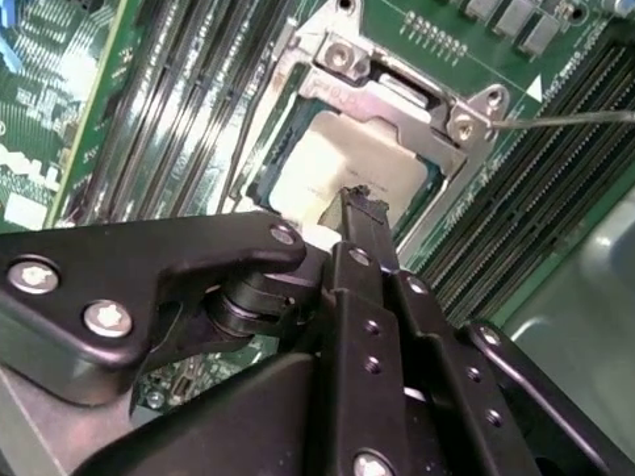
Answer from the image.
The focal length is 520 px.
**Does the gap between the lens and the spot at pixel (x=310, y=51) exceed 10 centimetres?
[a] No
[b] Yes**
b

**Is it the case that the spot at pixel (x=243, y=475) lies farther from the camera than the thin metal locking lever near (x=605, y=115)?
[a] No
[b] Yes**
a

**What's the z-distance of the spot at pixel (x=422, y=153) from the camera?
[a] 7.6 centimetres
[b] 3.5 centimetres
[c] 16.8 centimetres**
c

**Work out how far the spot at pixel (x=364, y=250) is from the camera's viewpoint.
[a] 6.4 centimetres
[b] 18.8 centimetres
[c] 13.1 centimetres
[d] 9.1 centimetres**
c

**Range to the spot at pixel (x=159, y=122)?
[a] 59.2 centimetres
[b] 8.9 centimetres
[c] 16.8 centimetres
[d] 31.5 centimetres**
c

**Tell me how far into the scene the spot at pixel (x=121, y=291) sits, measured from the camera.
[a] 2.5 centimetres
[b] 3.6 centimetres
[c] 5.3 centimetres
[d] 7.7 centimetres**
d

